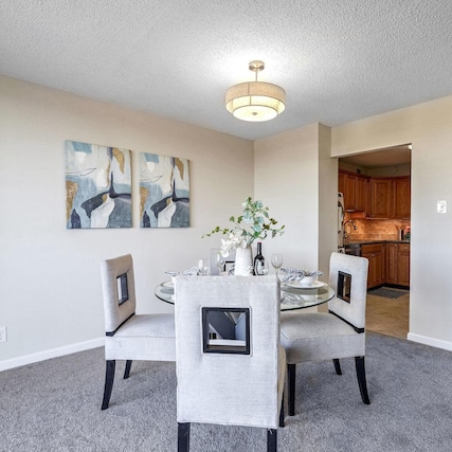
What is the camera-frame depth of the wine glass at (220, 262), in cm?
252.4
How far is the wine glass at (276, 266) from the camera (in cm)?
233.3
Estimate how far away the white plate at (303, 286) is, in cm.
220.7
